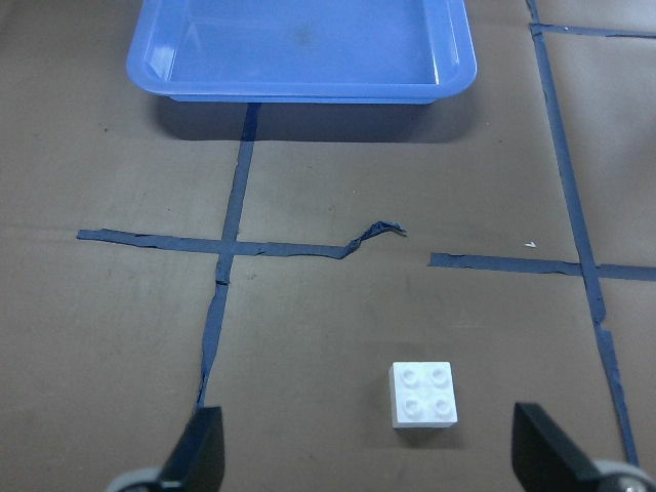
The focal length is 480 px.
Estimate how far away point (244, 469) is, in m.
0.251
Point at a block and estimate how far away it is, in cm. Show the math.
Pixel: (422, 395)
Endpoints: (423, 362), (423, 426)
Size in pixels = 426 − 362 = 64 px
Real size ≈ 3.3 cm
Depth = focal length × real size / size in pixels = 480 × 3.3 / 64 = 24.8 cm
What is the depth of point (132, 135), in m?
0.358
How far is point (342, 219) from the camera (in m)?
0.326
